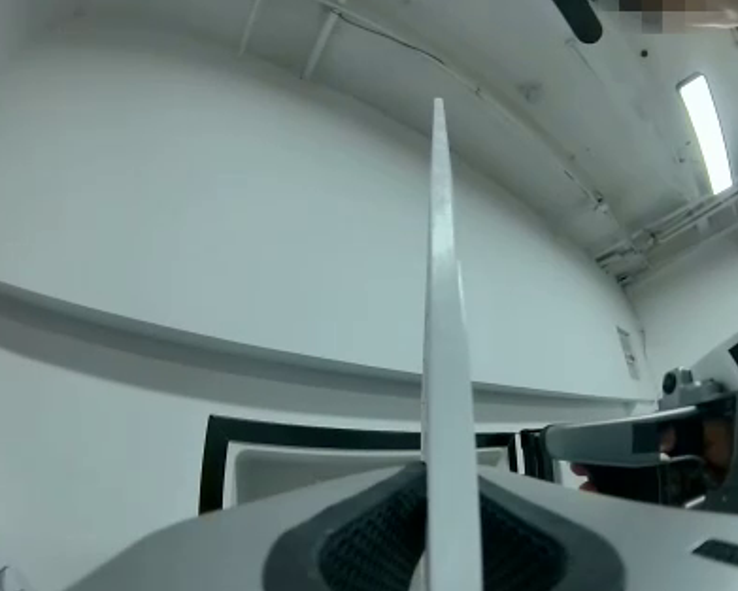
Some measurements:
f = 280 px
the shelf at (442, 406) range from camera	0.094 m.
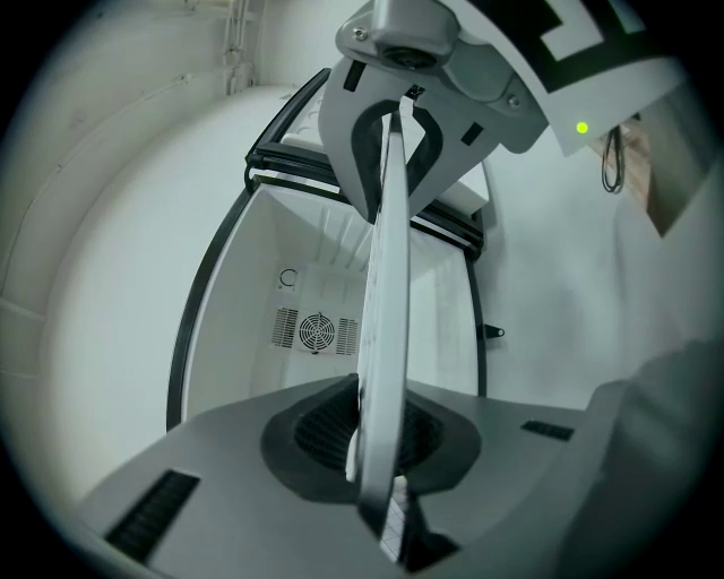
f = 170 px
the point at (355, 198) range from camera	0.101 m.
